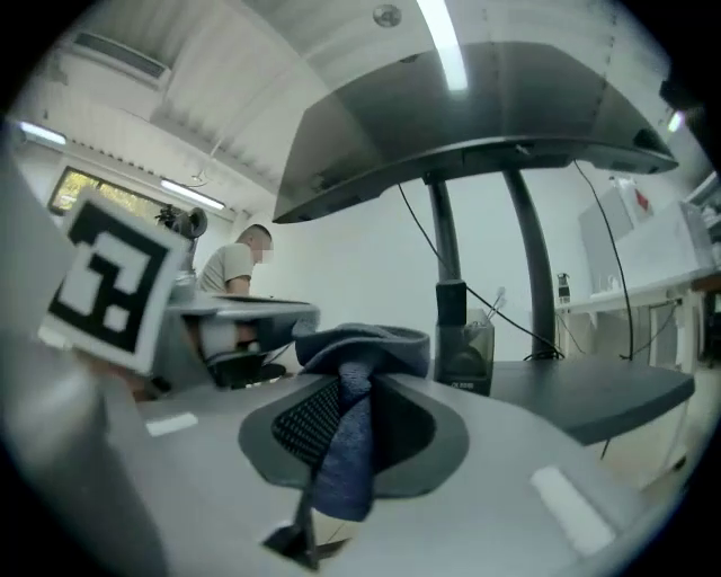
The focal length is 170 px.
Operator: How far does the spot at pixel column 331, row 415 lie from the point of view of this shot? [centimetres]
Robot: 8.7 cm
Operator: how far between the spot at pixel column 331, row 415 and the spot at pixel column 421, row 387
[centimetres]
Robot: 5.6 cm
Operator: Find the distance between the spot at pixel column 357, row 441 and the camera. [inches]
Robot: 3.3 in
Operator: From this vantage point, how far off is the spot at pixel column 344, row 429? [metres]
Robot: 0.088 m
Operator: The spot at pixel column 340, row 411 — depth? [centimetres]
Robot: 9.4 cm
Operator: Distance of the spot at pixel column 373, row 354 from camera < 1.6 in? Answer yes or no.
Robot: No
